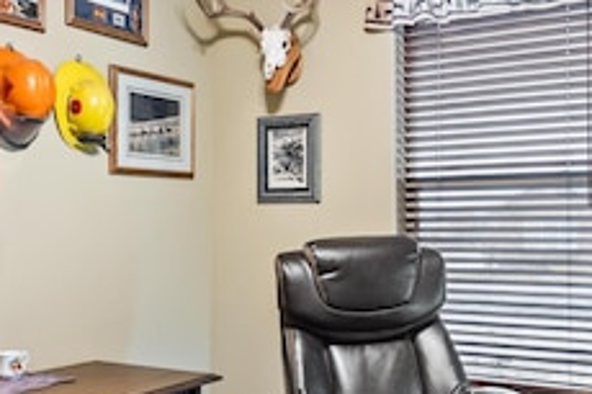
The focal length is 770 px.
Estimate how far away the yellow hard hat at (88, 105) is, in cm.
287.1
